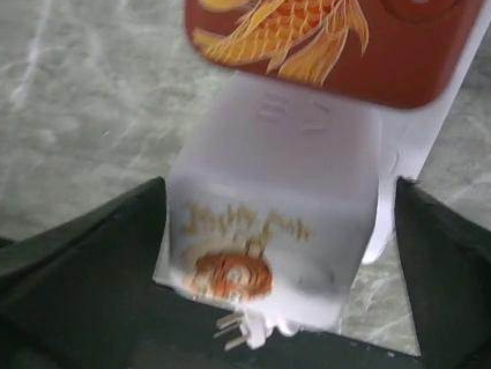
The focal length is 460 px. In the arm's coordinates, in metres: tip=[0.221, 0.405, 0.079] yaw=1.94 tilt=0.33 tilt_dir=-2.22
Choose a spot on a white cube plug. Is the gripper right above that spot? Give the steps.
White cube plug: pixel (268, 167)
Going straight down, the gripper lands at: (278, 191)
Error right in the image ≈ 0.002 m
Error up in the image ≈ 0.025 m
Image right, in the arm's axes = (cos(yaw), sin(yaw)) = (cos(1.94), sin(1.94)) = (-0.361, 0.933)
Image up, in the arm's axes = (-sin(yaw), cos(yaw)) = (-0.933, -0.361)
Move = error right · image right + error up · image up = 0.002 · (-0.361, 0.933) + 0.025 · (-0.933, -0.361) = (-0.024, -0.007) m
New position = tip + move = (0.221, 0.405) + (-0.024, -0.007) = (0.197, 0.398) m
Length of the move = √((-0.024)² + (-0.007)²) = 0.025 m
Lined up (within 0.02 m)? 0.025 ≥ 0.02, so no
